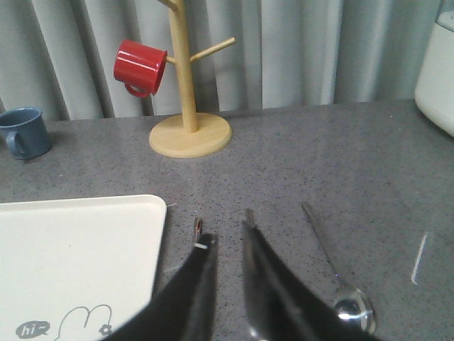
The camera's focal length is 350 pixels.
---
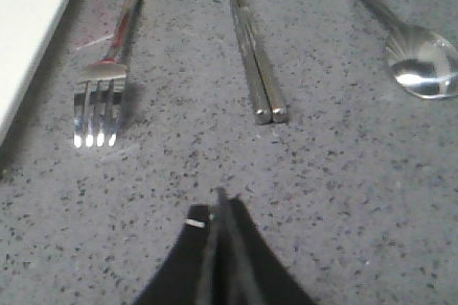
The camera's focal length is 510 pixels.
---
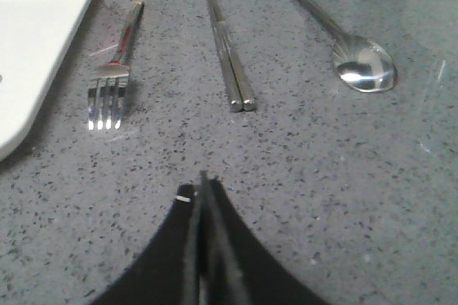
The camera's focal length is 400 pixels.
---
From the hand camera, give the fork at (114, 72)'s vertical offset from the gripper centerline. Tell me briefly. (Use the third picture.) Estimate: 0.3 cm up.
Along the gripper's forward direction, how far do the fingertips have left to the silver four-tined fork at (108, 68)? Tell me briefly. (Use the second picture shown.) About 13.9 cm along the axis.
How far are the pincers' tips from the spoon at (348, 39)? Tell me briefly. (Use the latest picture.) Approximately 21.6 cm.
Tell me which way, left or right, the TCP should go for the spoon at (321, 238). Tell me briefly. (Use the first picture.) Hmm, right.
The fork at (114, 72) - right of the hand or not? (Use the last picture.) no
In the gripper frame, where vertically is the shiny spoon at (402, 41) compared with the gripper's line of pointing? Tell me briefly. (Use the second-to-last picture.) Around 0.3 cm up, I think.
